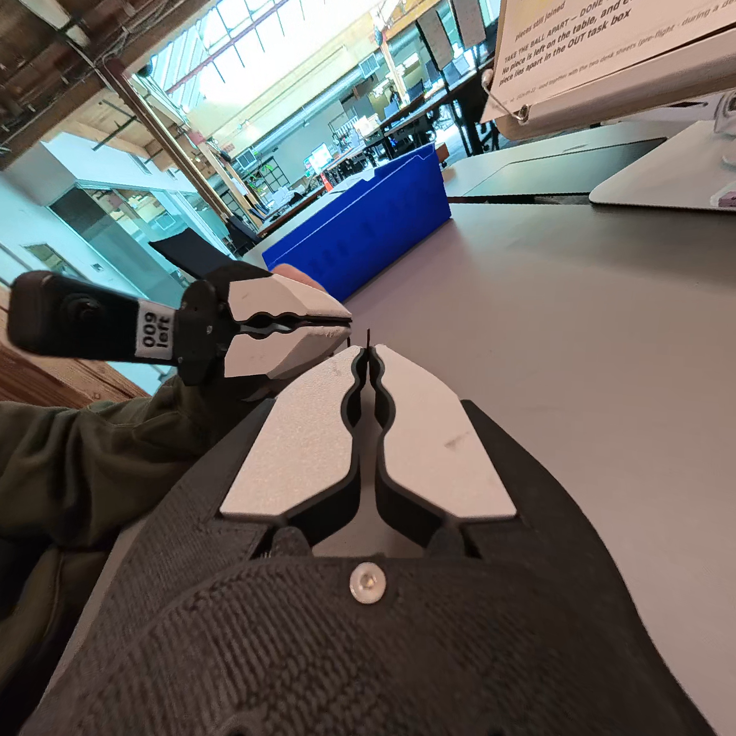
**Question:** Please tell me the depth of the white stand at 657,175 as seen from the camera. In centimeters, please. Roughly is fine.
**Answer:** 27 centimeters.

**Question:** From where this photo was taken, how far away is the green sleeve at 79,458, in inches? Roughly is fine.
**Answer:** 13 inches.

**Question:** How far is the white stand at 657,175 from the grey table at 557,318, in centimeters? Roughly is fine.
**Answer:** 19 centimeters.

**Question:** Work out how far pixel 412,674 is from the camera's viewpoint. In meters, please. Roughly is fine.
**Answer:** 0.04 meters.

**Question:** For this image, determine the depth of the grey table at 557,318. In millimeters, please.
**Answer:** 216 millimeters.

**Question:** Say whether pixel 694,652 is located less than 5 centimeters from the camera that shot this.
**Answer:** No.

